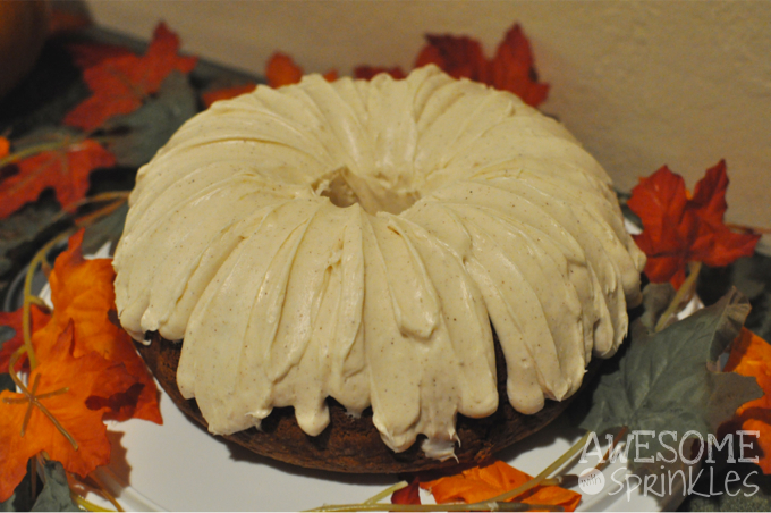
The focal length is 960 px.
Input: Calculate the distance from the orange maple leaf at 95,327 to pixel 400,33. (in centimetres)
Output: ~33.7 cm
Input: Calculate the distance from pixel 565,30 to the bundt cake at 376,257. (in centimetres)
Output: ~26.7 cm
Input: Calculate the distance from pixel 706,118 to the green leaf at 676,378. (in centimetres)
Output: ~20.8 cm
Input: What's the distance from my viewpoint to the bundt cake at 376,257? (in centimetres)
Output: 43.9 cm or so.
